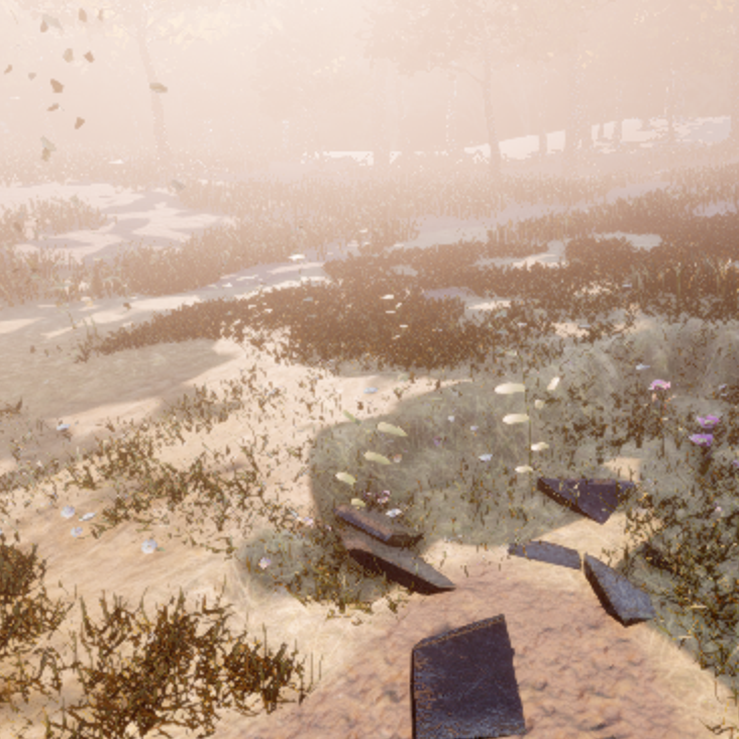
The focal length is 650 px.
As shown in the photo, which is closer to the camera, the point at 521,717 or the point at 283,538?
the point at 521,717

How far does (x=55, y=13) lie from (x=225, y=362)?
164 ft

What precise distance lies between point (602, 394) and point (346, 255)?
2136 centimetres

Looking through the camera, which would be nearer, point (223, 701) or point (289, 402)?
point (223, 701)

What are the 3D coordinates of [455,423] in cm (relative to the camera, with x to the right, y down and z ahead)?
(156, 97, 1131)

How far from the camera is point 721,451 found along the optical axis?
10.1m

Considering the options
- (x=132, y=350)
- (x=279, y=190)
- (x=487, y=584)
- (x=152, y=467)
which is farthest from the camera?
(x=279, y=190)

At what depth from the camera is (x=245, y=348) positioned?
1764 centimetres

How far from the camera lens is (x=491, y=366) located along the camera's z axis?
1298cm

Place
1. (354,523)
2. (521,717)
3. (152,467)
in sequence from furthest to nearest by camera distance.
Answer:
(152,467), (354,523), (521,717)

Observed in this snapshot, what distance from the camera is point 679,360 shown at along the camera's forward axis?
1349 cm

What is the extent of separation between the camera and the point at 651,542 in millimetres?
7754

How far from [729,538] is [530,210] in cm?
3777

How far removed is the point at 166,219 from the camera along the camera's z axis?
136 ft

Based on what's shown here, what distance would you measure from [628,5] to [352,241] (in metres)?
53.2

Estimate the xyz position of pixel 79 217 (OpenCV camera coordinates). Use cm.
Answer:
(-1552, -816, 3922)

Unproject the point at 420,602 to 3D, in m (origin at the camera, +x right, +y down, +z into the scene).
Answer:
(0.66, 2.90, 7.79)

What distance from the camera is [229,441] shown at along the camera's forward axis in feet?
38.9

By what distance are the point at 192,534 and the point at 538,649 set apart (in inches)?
209

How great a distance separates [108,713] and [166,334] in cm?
1445

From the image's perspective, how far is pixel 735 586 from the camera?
6.99 m

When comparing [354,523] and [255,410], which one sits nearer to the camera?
[354,523]

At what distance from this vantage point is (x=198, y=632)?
800 cm
